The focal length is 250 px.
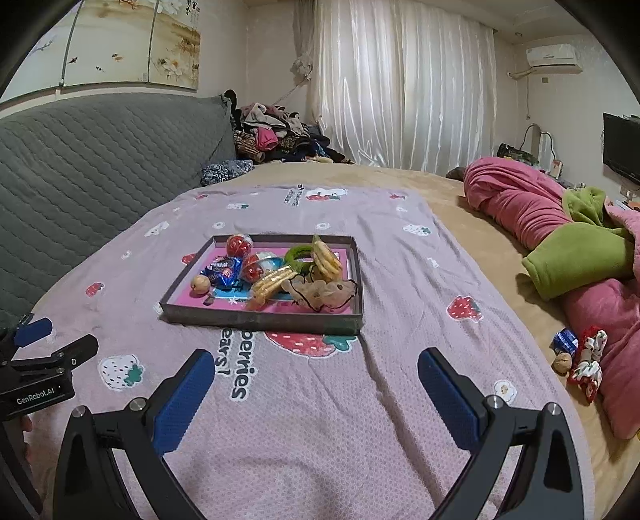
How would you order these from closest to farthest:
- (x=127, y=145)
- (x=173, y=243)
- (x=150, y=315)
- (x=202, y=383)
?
1. (x=202, y=383)
2. (x=150, y=315)
3. (x=173, y=243)
4. (x=127, y=145)

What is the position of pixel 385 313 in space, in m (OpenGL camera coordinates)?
(0.098, -0.050, -0.345)

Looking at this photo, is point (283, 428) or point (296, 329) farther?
point (296, 329)

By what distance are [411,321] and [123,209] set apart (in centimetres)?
97.8

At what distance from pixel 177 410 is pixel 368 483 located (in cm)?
18.0

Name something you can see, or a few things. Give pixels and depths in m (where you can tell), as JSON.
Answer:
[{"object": "walnut", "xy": [562, 363]}, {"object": "green ring", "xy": [298, 253]}, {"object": "dark shallow tray", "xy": [260, 318], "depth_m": 0.318}, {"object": "blue packet", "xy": [565, 341]}, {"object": "red-white scrunchie", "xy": [587, 361]}, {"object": "beige scrunchie", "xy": [324, 292], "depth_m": 0.333}]

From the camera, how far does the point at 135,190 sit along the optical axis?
28.47 inches

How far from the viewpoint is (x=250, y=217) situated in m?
0.64

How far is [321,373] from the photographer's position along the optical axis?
0.862ft

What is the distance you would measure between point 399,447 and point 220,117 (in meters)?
1.89

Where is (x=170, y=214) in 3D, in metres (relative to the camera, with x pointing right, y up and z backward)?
(-0.496, 0.218, -0.697)

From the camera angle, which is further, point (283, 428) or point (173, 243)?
point (173, 243)

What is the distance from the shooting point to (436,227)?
60.5cm

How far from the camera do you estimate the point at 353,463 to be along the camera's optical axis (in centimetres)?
17.0

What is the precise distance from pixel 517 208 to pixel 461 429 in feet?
2.61

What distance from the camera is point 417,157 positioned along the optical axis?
2328 mm

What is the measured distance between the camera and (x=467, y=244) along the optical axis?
0.55 meters

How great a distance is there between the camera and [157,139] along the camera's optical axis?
0.81 meters
